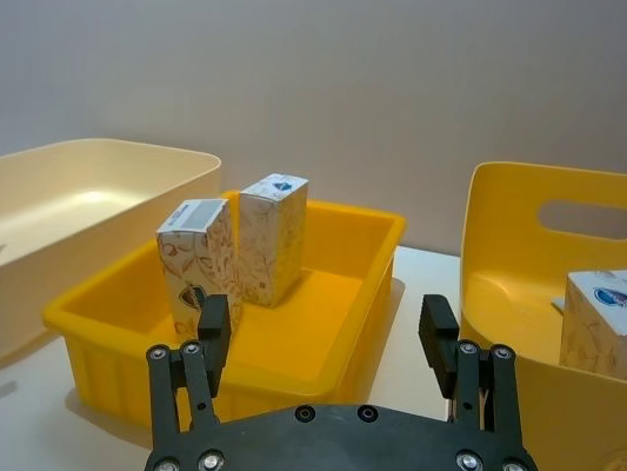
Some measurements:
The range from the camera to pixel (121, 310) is 320 millimetres.
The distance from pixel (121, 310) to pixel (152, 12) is 375 millimetres.
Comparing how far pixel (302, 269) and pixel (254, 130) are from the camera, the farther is pixel (254, 130).
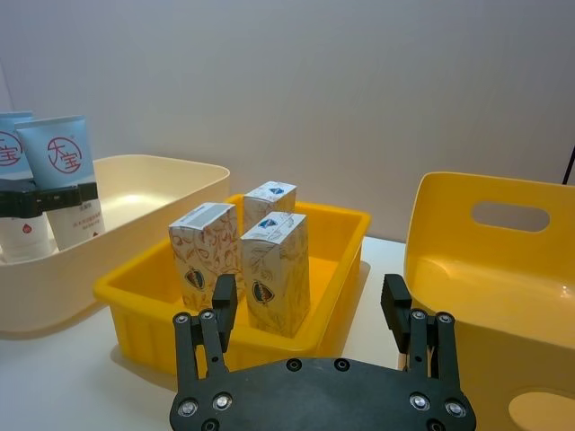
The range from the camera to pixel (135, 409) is 254 millimetres.
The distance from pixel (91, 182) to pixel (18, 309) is 152 millimetres.
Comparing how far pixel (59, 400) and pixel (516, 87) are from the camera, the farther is pixel (516, 87).
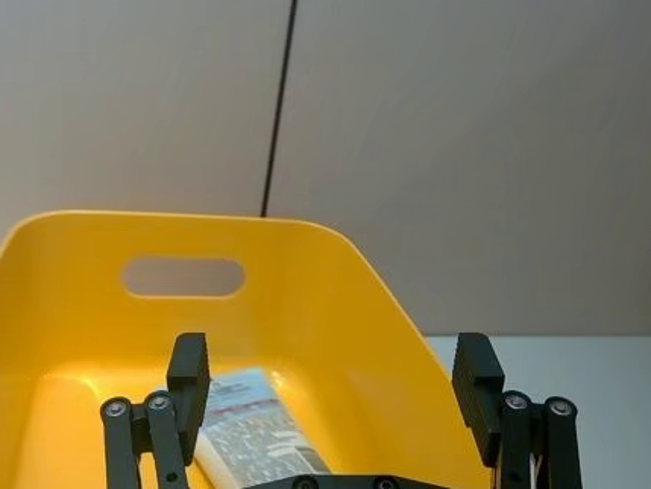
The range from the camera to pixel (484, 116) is 433 millimetres.
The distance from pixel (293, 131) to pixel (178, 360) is 271 millimetres.
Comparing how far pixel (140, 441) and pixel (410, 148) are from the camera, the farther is pixel (410, 148).
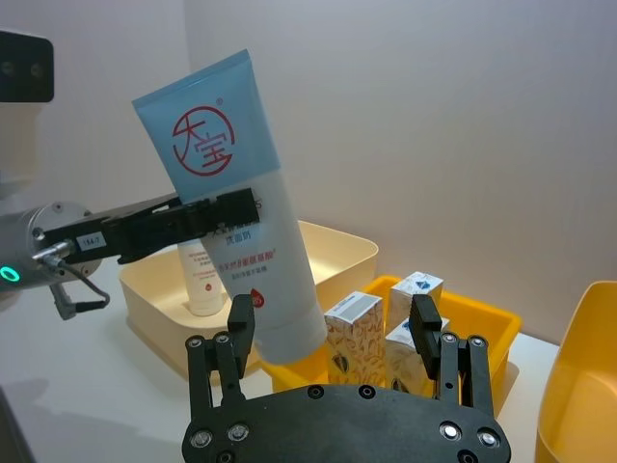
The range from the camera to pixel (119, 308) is 575 millimetres.
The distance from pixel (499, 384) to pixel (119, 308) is 528 millimetres.
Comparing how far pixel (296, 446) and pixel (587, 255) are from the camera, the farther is pixel (587, 255).
